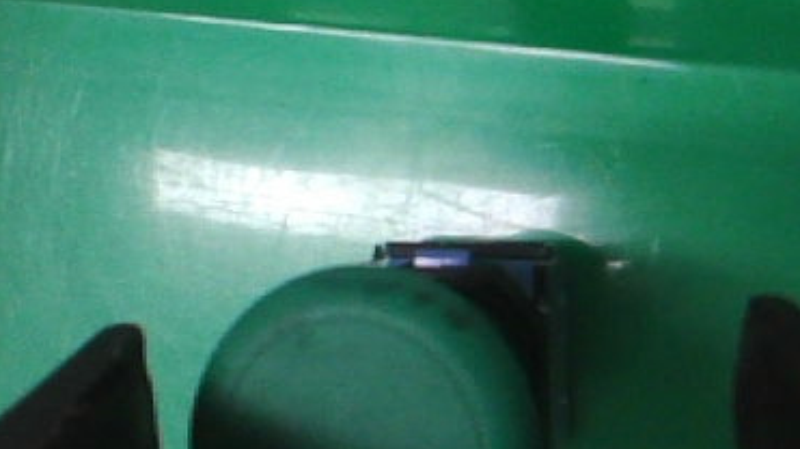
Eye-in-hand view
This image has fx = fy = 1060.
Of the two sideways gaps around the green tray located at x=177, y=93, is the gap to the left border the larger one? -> No.
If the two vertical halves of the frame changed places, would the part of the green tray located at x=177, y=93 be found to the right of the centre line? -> Yes.
